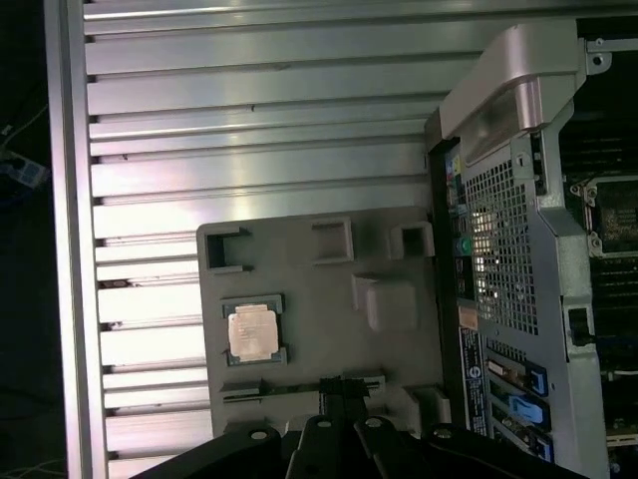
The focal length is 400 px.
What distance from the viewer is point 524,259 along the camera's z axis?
242 millimetres

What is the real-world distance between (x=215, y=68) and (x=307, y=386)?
1.028 feet

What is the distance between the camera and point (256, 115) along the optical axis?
1.245 ft

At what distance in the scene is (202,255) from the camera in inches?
14.35

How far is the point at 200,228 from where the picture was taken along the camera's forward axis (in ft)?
1.207

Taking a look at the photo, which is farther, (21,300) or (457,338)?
(21,300)

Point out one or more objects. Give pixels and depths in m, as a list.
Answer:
- cpu [252,331]: 0.349 m

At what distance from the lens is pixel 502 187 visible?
0.869 feet

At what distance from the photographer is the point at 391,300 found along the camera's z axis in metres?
0.229

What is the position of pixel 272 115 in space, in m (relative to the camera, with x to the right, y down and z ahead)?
(-0.045, -0.125, 0.380)

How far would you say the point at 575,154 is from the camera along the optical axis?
0.365 meters

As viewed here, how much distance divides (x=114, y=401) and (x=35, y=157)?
1.134 meters

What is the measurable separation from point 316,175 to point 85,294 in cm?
24.5

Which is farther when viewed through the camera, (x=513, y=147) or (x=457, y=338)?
(x=457, y=338)

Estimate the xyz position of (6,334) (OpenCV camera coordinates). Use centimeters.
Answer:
(-92.9, 26.8, 115.8)

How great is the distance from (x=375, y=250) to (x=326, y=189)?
0.075 meters

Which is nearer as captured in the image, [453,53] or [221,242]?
[221,242]

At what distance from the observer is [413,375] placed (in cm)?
36.6
